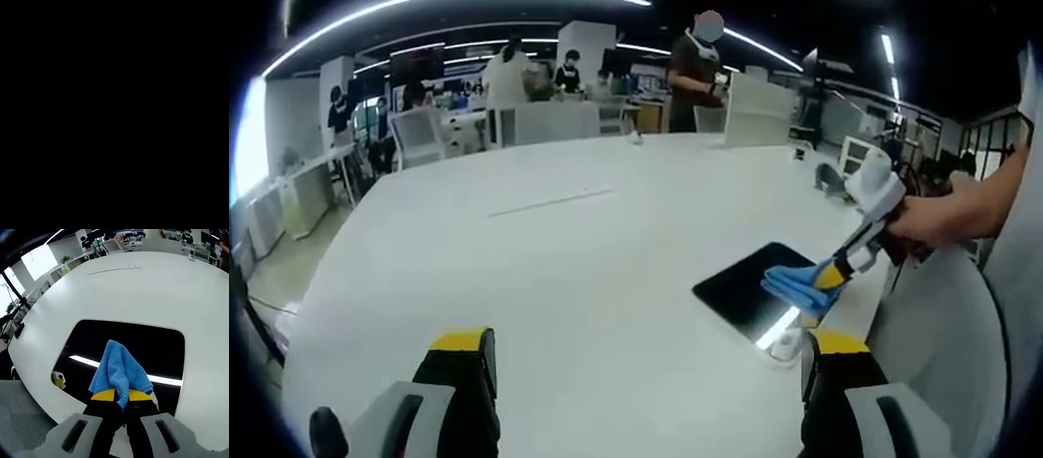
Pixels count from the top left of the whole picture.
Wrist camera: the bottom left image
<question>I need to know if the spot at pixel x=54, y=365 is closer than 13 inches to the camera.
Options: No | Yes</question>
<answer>Yes</answer>
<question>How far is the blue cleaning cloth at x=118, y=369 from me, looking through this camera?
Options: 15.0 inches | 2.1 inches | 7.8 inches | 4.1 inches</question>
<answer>4.1 inches</answer>
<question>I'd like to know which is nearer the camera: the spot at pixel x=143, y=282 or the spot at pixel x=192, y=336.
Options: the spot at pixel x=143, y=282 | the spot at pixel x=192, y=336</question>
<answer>the spot at pixel x=192, y=336</answer>
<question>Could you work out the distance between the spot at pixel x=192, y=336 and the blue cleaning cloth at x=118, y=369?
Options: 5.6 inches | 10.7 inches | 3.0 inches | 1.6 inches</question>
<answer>5.6 inches</answer>
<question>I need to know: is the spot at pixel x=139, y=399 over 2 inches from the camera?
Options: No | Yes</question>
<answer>Yes</answer>
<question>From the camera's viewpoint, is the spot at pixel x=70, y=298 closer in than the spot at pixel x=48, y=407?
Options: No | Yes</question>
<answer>No</answer>
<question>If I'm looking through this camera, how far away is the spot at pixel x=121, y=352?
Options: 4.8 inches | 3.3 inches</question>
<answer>4.8 inches</answer>
